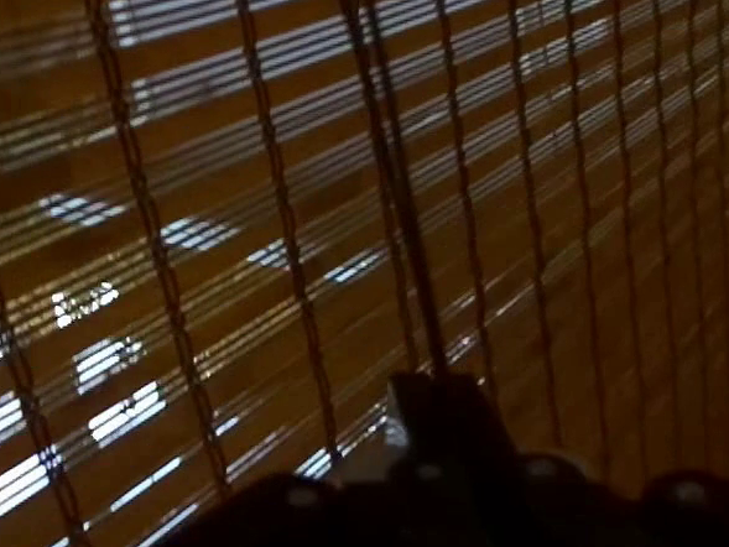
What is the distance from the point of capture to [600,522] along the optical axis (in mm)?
112

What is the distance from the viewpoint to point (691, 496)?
4.81 inches

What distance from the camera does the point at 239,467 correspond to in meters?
0.35

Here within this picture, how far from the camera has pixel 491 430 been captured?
0.14 metres

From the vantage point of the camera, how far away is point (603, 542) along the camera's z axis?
0.10 m

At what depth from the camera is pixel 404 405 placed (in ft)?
0.51
